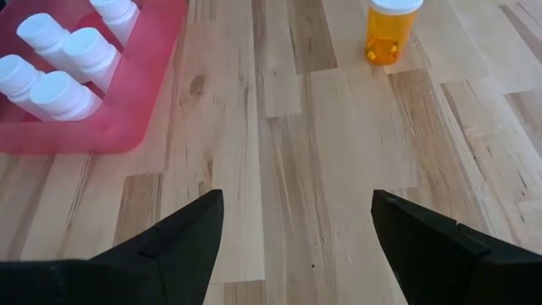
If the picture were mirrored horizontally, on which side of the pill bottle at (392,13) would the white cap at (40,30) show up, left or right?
Right
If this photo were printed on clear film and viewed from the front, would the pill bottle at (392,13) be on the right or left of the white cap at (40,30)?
Right
